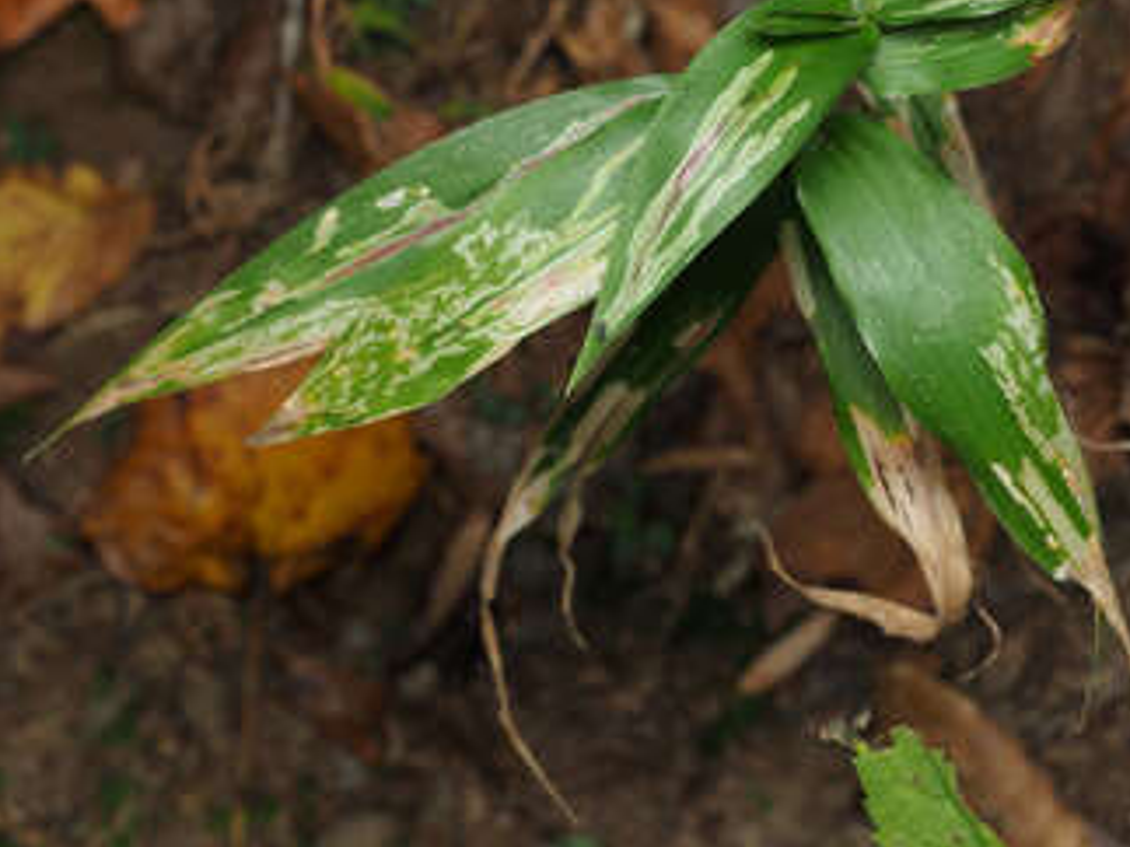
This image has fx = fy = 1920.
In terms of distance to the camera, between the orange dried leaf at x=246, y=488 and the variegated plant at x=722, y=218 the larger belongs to the orange dried leaf.
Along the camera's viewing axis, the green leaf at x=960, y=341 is 29 centimetres out.
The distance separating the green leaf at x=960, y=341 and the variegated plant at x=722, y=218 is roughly 4 centimetres.
